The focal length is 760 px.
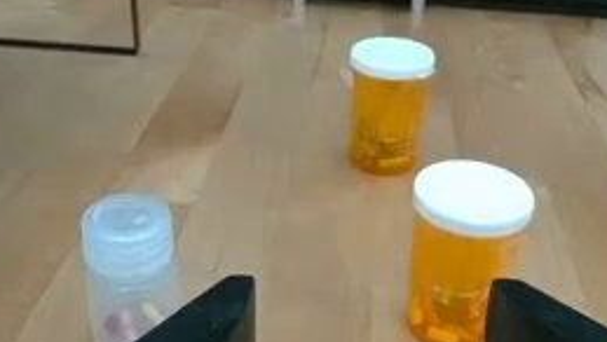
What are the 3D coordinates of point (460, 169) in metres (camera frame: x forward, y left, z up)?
(0.299, -0.062, 0.000)

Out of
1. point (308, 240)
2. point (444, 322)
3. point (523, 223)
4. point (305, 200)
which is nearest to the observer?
point (523, 223)

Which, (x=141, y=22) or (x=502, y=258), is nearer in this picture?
(x=502, y=258)

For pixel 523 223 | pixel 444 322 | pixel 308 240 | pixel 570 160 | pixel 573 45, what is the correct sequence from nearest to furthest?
pixel 523 223 → pixel 444 322 → pixel 308 240 → pixel 570 160 → pixel 573 45

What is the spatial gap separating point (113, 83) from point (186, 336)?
0.46 m

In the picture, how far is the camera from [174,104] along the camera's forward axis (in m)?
0.50

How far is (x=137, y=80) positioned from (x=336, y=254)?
0.24 meters

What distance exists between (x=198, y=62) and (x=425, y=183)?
0.31 metres

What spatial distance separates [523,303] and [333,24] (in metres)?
0.58

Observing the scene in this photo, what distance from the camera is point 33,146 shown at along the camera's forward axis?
1.452 feet

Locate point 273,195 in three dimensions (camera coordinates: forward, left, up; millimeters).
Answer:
(408, 16, -13)

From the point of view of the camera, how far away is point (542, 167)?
1.466 ft

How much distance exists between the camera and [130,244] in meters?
0.26

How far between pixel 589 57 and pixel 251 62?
27.3 cm

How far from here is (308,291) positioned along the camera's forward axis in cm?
33.9

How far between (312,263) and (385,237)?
0.04 metres

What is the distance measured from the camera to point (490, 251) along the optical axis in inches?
11.01

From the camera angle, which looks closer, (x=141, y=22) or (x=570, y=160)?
(x=570, y=160)

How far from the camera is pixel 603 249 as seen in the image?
0.38 metres

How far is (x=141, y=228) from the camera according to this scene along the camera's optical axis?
268 millimetres

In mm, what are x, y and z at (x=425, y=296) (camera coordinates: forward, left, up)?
(303, -49, -50)

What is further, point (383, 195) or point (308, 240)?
point (383, 195)

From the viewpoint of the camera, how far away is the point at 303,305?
13.00 inches
